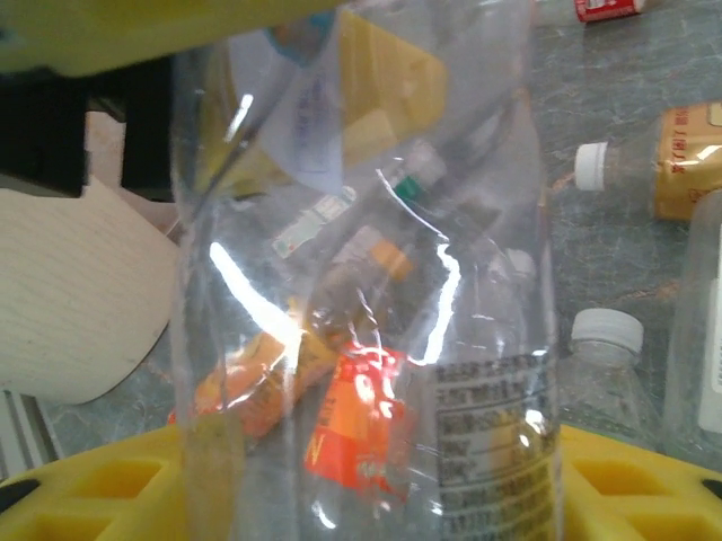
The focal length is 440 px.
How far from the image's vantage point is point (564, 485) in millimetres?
64

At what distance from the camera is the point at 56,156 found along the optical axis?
8.2cm

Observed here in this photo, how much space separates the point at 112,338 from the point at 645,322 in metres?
0.46

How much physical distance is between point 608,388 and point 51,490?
21.3 cm

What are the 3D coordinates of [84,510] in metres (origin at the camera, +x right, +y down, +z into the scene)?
(-0.037, 0.032, 0.058)

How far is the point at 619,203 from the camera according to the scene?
0.979 feet

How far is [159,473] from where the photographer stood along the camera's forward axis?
0.07 metres

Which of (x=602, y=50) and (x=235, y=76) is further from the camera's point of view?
(x=602, y=50)

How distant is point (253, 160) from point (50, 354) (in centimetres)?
41.7

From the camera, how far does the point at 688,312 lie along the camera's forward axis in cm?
19.7

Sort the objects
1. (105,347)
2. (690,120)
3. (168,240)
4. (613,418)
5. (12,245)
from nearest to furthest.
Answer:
(613,418)
(690,120)
(12,245)
(105,347)
(168,240)

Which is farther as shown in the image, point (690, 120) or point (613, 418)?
point (690, 120)

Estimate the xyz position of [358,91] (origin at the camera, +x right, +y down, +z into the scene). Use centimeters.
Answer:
(-0.2, -4.3, 10.8)

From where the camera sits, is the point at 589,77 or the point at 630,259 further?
the point at 589,77

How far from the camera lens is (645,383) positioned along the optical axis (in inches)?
9.27

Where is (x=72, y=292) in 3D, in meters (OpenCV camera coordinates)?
(-0.267, 0.023, 0.398)

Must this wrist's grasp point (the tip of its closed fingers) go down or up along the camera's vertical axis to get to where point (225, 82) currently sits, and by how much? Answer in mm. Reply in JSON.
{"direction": "up", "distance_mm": 77}

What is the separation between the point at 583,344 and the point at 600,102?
0.23 metres

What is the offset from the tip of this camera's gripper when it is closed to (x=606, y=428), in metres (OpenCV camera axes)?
(0.102, 0.034, 0.092)

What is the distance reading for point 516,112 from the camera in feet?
1.24

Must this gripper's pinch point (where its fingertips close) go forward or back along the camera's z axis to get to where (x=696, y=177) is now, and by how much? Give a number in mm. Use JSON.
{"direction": "forward", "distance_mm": 136}

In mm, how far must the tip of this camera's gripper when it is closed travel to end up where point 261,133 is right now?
72

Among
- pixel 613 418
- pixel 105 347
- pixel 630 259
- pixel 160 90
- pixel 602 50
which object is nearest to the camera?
pixel 160 90

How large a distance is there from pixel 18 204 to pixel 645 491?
451 millimetres

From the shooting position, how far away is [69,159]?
86 millimetres

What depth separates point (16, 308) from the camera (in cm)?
37.1
